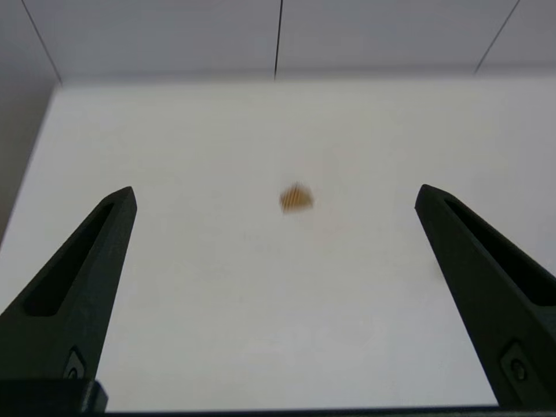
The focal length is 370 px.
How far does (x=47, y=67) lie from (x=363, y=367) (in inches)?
27.50

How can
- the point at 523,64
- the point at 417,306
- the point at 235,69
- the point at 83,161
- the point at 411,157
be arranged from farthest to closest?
the point at 523,64, the point at 235,69, the point at 411,157, the point at 83,161, the point at 417,306

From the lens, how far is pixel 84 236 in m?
0.092

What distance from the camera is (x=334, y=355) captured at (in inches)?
17.20

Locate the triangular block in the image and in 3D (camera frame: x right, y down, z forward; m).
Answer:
(296,197), at (0.026, -0.015, 0.549)

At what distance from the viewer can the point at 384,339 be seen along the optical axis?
1.486 feet

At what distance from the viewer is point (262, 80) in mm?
693

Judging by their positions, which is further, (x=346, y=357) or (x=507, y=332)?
(x=346, y=357)

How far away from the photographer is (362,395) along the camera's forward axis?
16.40 inches

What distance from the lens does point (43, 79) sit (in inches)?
25.74

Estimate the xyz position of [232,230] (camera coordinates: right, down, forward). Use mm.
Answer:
(-64, 31, 515)

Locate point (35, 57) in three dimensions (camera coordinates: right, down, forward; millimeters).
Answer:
(-420, -261, 617)

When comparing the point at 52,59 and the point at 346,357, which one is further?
the point at 52,59

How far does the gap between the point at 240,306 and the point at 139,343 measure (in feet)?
0.411

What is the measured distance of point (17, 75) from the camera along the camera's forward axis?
0.640 metres

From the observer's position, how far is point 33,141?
0.778 metres

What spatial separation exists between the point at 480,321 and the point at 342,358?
0.373 meters

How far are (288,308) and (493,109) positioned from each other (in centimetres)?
53.5
